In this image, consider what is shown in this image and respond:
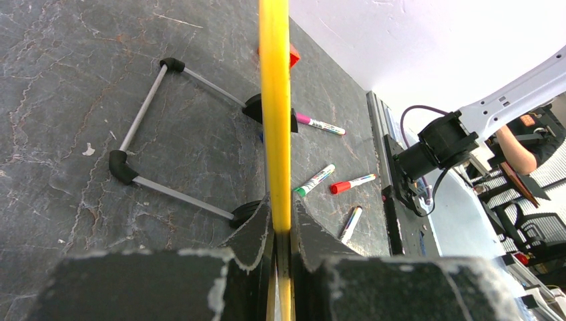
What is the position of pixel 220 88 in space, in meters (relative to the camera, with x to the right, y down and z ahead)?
(-0.077, -0.083, 0.330)

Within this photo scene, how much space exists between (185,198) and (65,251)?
8.2 cm

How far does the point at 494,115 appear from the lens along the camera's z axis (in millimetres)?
469

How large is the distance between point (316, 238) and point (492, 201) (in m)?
4.496

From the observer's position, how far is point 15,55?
196 mm

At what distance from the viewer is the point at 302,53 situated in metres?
0.597

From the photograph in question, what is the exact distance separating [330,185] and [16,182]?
30.7 cm

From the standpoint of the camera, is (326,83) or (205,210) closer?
(205,210)

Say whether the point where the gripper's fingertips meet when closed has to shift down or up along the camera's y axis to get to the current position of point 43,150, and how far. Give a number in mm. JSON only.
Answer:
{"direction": "up", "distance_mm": 25}

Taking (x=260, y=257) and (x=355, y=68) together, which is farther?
(x=355, y=68)

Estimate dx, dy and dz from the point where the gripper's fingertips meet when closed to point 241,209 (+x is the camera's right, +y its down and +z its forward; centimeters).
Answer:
(-3.8, 2.3, 10.3)

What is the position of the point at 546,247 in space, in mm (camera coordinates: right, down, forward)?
(2970, 986, 3293)

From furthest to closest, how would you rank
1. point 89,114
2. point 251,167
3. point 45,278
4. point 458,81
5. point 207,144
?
point 458,81
point 251,167
point 207,144
point 89,114
point 45,278

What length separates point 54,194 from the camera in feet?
0.552

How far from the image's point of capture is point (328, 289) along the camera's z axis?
0.032 metres

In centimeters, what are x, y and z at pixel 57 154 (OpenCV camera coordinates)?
(-14.5, -0.4, 18.1)

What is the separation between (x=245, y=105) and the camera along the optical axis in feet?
1.121

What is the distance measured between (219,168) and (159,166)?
0.057 meters

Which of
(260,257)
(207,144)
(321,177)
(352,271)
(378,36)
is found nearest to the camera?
(352,271)

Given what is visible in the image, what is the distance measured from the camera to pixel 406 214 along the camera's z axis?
0.499 m

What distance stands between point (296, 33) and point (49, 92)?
535mm

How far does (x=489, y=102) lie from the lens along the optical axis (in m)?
0.475

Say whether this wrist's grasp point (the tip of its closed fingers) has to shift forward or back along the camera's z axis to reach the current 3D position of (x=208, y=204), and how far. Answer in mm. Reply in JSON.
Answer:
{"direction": "forward", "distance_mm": 89}

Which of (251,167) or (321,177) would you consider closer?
(251,167)

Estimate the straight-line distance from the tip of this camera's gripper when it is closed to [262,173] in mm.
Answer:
158

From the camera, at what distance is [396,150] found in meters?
0.639

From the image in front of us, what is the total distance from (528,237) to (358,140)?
4.072 metres
